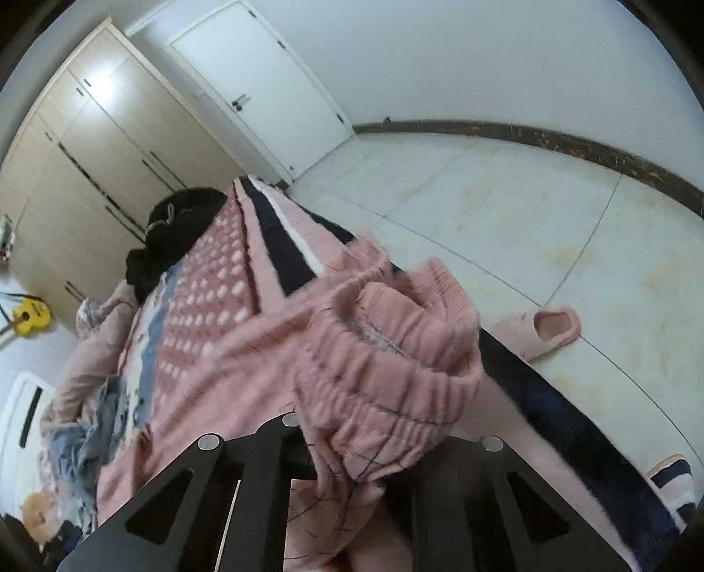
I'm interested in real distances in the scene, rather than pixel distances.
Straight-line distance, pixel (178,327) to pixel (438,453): 44.5 cm.
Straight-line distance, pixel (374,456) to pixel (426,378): 2.5 cm.
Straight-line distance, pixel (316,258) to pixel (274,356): 12.1 cm.
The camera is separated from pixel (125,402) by 40.5 cm.
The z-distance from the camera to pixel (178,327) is 38.9 cm.
